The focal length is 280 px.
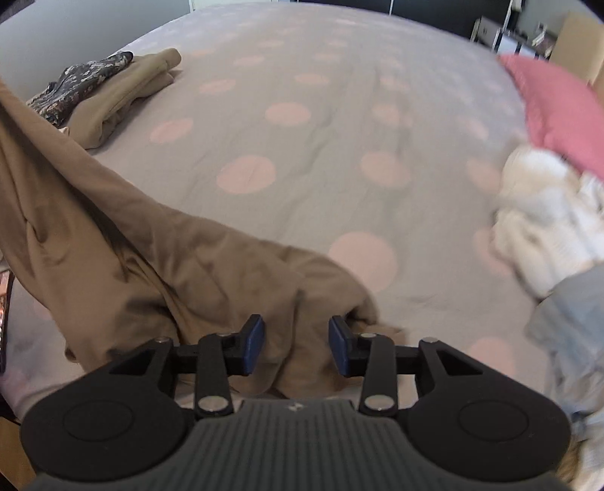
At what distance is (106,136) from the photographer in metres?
0.39

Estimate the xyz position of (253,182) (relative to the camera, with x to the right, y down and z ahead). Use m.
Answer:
(-0.053, -0.088, 0.345)

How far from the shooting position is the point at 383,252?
0.30 meters

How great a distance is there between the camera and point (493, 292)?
274 millimetres

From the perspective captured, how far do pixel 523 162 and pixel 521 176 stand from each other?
1.58 inches

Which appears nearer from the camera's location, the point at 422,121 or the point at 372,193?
the point at 372,193

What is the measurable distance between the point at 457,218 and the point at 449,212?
0.01m

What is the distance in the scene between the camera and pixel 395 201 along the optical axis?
1.110ft

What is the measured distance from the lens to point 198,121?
41.4 cm

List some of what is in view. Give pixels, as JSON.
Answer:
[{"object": "tan garment", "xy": [162, 272]}]

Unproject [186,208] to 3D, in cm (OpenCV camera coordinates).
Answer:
(-13.3, -5.4, 32.2)

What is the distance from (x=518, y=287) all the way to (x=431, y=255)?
0.448ft

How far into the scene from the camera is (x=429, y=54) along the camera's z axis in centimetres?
67.6

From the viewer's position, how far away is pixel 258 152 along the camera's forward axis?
37.4 cm

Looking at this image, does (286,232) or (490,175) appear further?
(490,175)

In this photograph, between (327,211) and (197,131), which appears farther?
(197,131)

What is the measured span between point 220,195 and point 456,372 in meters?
0.32

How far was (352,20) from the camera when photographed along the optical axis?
0.83m
